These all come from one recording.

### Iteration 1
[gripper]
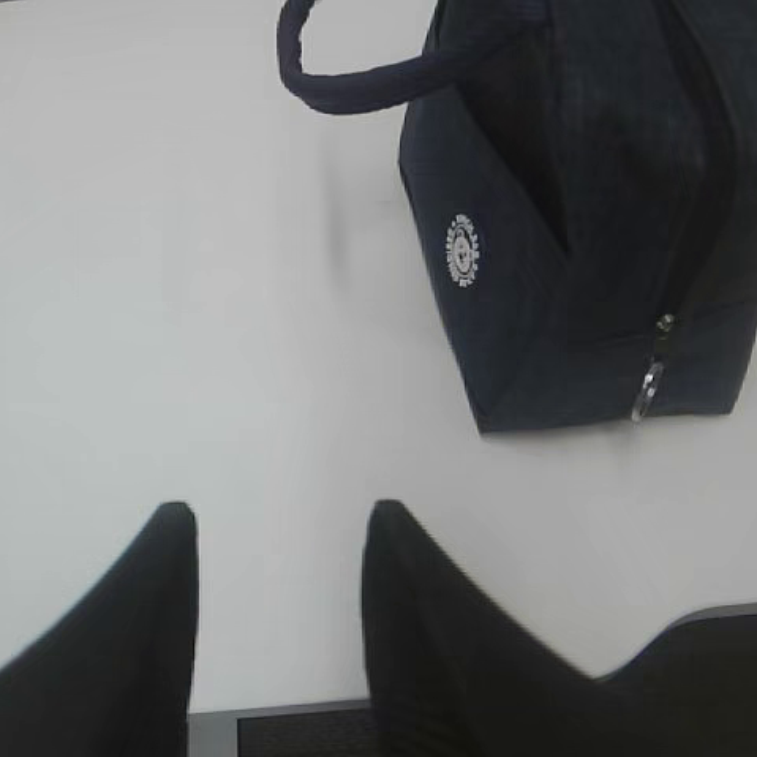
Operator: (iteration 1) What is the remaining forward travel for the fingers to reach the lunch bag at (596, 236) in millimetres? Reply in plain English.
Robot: The fingertips would draw even with the lunch bag at (596, 236) after a forward move of 182 mm.

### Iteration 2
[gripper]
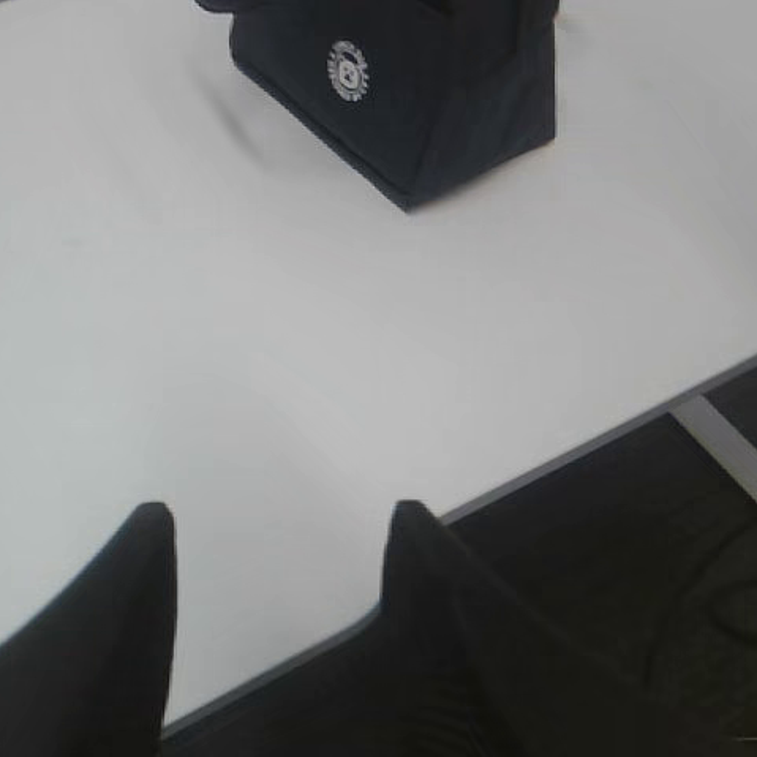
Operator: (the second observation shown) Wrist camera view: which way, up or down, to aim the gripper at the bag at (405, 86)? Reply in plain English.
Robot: As shown by the wrist cam, the gripper reaches the bag at (405, 86) in aim by moving up.
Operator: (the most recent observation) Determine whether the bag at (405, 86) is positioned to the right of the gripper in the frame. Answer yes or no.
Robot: yes
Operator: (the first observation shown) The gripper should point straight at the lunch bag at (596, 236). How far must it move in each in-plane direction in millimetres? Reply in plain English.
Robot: Depth aside, aligning with the lunch bag at (596, 236) needs a move of 117 mm to the right and 13 mm up.
